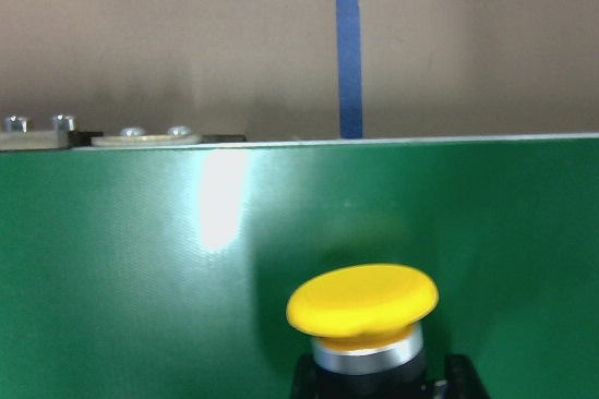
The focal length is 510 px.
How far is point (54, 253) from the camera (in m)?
0.153
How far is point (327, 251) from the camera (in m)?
0.154
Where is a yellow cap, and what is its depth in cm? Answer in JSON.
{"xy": [362, 304], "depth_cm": 12.9}
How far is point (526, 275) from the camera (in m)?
0.155
